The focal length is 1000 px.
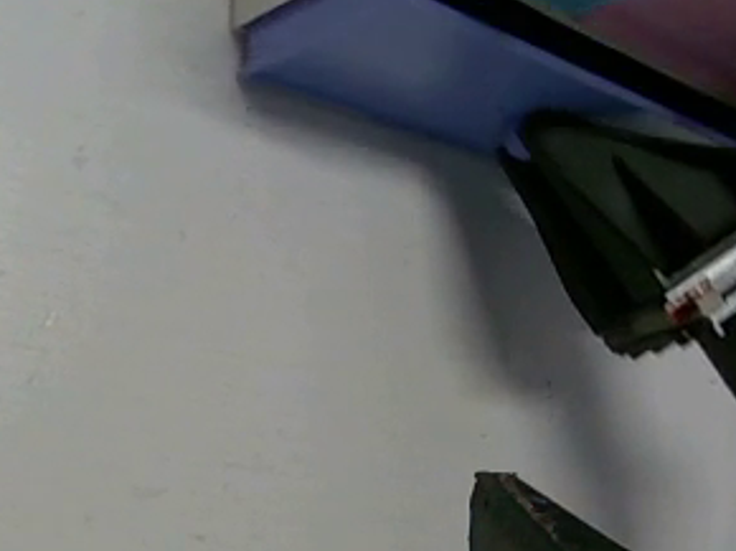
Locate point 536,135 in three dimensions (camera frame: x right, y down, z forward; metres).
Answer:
(0.060, -0.049, 0.376)

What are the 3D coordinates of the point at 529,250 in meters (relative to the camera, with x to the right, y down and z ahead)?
(0.069, -0.010, 0.450)

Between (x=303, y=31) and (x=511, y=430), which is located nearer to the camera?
(x=303, y=31)

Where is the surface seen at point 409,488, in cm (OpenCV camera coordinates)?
(1.6, 8.1, 37.9)

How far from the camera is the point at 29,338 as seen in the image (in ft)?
0.904

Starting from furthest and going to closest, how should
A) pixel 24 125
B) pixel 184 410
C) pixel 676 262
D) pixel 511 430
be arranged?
pixel 511 430, pixel 676 262, pixel 184 410, pixel 24 125

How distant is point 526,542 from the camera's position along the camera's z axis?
117 millimetres

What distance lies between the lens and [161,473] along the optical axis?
11.84 inches

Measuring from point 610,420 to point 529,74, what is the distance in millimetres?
198

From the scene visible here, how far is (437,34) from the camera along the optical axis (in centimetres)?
32.2

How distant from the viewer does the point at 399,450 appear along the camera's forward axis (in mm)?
377

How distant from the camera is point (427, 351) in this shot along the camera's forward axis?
0.395 meters

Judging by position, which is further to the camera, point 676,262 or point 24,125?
point 676,262

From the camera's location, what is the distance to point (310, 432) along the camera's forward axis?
347mm

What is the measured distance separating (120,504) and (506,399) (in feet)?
0.629

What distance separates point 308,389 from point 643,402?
8.66 inches

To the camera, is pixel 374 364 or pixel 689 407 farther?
pixel 689 407

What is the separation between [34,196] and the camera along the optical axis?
0.283 m

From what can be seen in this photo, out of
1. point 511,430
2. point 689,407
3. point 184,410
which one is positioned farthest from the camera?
point 689,407

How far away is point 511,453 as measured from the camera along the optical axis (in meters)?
0.424

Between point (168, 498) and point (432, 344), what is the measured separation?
136 mm

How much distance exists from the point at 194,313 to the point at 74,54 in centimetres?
8.7

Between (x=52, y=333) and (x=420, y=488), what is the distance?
0.165 meters
